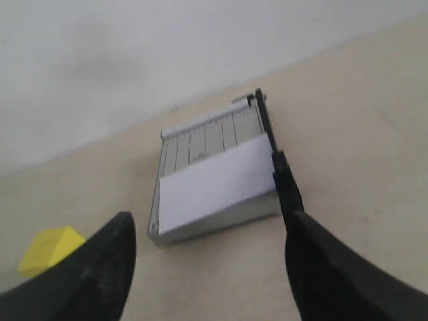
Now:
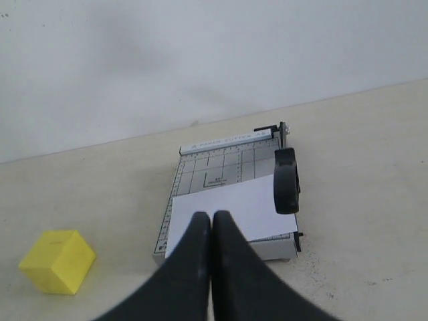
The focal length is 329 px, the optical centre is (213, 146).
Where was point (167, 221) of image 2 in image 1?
[156, 202]
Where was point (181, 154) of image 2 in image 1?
[163, 138]
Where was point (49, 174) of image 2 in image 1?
[38, 180]
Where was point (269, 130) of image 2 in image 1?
[245, 98]
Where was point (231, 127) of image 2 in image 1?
[210, 104]
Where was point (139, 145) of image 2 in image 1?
[123, 137]
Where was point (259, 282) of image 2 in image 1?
on the gripper
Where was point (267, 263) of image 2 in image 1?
[258, 224]
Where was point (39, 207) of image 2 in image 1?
[32, 214]
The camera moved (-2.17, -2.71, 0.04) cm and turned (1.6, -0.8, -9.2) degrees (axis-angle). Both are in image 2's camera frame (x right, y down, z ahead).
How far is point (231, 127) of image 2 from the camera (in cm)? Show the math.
Same point in image 1: (210, 104)
Lens distortion: small
Corrected for the turn = (210, 104) rotated by (-1.6, 0.8, 9.2) degrees = (221, 114)
Shift in y = 114 - 127 = -13 px
Pixels from centre = 114 - 146 = -32 px
Depth = (focal length * move down - pixels from centre * move ahead) / shift = (329 * (-2.71) - (-32) * 0.04) / (-13) = (-891.59 - (-1.28)) / (-13) = -890.31 / (-13) = 68.5 cm
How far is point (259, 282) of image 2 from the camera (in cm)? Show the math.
Same point in image 1: it moves with the camera, so can't triangulate
Depth by eye ~ 7.3 cm
